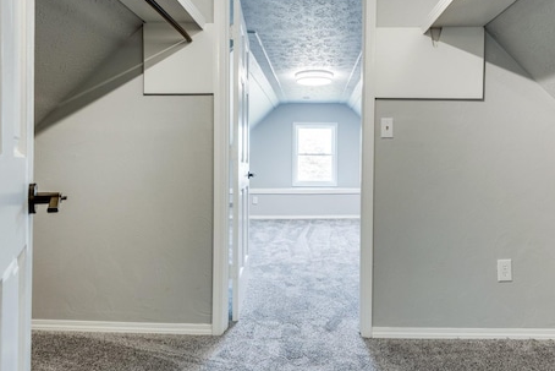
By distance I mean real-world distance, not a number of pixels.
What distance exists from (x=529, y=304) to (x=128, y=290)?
2206mm

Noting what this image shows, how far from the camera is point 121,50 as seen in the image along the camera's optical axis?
1.93 metres

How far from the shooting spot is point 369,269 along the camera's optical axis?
1862 mm

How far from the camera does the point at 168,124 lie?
1.95 meters

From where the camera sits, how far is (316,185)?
19.4ft

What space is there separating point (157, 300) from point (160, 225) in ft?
1.37

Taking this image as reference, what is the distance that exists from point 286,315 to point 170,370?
2.48 ft

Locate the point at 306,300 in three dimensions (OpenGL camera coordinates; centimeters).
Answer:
(21, -79, -242)

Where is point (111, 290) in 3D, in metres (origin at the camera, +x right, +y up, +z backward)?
(-0.91, -0.58, -2.05)

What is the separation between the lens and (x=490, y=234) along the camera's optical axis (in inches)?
69.9

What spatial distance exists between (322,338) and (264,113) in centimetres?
417

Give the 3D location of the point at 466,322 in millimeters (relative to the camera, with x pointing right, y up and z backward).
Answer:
(1038, -746, -1828)

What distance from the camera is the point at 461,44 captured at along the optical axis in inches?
67.4

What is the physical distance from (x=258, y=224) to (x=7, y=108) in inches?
180

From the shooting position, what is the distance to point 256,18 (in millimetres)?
2527

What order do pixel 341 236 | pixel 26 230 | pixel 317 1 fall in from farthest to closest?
pixel 341 236 > pixel 317 1 > pixel 26 230

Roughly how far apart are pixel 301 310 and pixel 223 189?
3.16 feet

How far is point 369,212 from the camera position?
184 cm

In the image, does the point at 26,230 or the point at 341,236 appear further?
the point at 341,236

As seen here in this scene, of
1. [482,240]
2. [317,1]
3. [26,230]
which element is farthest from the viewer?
[317,1]

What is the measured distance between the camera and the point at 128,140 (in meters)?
1.98

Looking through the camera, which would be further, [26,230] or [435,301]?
[435,301]

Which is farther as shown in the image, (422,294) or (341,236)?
(341,236)
